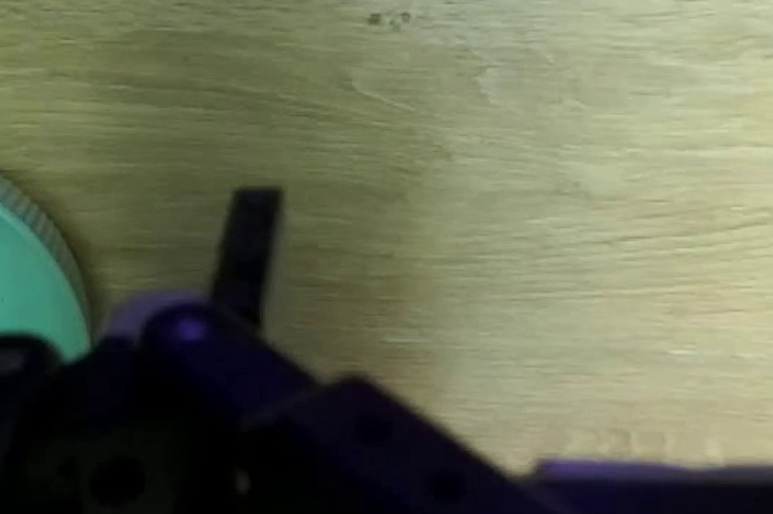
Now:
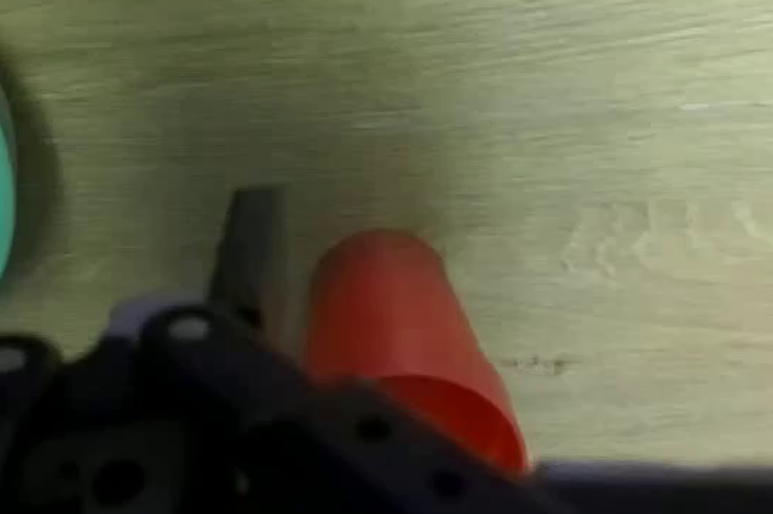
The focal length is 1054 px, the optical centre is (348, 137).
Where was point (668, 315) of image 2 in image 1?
out of view
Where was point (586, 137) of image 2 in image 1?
[583, 368]
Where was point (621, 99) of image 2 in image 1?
[617, 339]
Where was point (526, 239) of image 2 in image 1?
[521, 451]
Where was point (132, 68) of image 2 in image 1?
[191, 269]
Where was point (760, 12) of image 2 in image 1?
[744, 277]
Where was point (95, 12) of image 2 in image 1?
[166, 218]
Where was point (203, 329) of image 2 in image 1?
on the gripper
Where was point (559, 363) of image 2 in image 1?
out of view
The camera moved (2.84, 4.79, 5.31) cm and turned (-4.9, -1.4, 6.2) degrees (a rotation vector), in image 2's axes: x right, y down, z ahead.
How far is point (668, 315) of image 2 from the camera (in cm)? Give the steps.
Match in image 1: out of view, so can't triangulate
Depth ≈ 42.7 cm
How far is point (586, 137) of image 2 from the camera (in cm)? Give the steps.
Match in image 1: (583, 368)
Lens distortion: small
With the camera's turn undone = (583, 368) rotated by (4.9, 1.4, -6.2) degrees = (625, 249)
Disparity in y = 249 - 137 = 112 px
Pixels from centre = 249 - 137 = 112 px
Depth = (focal length × move down - pixels from centre × move ahead) / disparity = (1054 × 4.79 - 112 × 5.31) / 112 = (5048.66 - 594.72) / 112 = 4453.94 / 112 = 39.8 cm
